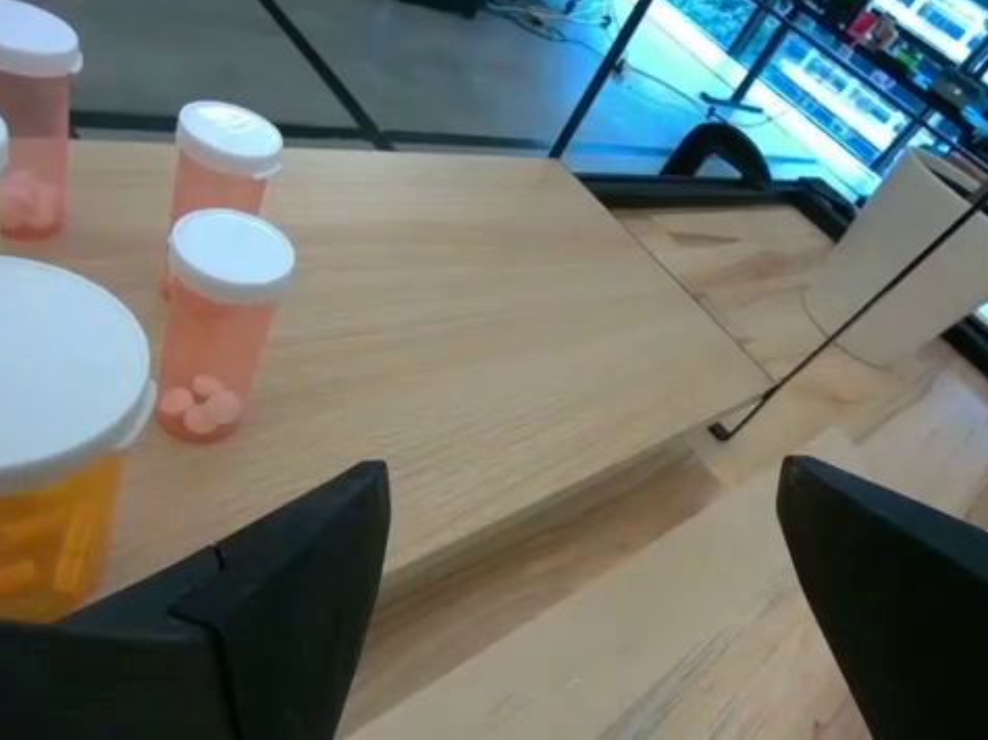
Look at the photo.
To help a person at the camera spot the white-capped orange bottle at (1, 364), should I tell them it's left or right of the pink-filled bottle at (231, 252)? Left
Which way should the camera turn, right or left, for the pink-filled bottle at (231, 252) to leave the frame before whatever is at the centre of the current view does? Right
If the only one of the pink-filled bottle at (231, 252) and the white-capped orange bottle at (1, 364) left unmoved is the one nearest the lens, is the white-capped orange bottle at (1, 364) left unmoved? Yes
